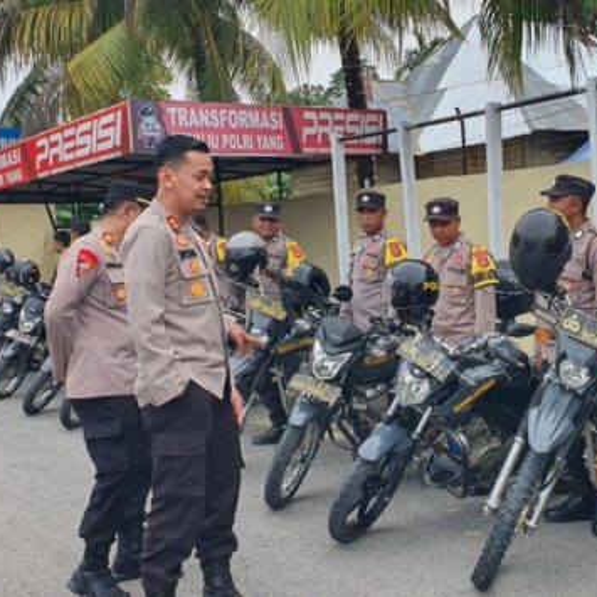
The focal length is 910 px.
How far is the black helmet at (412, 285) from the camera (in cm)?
455.1
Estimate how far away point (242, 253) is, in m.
5.852
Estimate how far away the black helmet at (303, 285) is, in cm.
584.0
